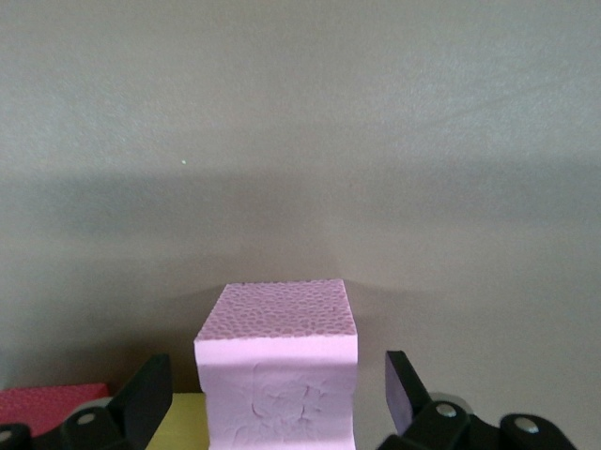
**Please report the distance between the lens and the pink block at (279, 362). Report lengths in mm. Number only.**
123

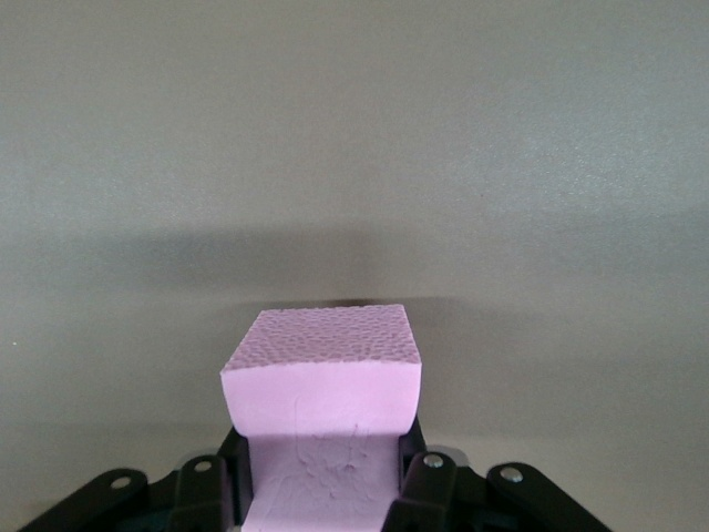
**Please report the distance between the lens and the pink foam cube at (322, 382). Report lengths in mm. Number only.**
126

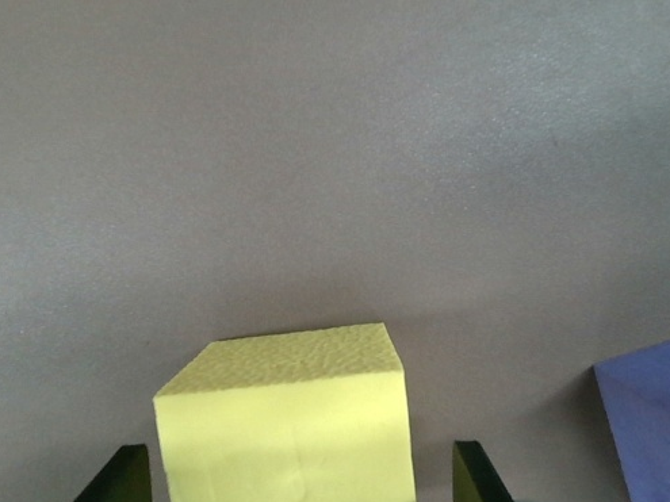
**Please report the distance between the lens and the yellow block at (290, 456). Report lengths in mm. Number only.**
120

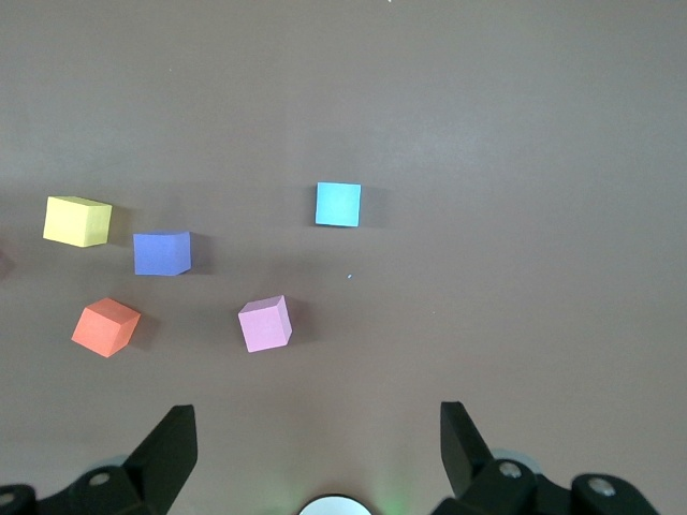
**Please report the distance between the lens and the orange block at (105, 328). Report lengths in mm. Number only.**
619

